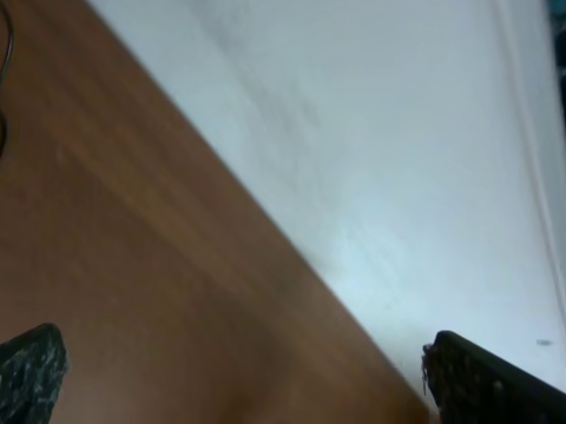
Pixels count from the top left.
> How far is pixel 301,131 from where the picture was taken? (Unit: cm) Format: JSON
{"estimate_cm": 46.8}
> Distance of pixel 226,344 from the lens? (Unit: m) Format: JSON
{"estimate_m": 0.542}
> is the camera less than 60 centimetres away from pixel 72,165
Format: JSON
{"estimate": true}
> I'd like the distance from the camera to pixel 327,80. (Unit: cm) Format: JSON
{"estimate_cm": 40.1}
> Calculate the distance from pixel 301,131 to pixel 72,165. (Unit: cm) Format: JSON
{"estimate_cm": 26.1}
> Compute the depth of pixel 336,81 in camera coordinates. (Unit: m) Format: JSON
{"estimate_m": 0.398}
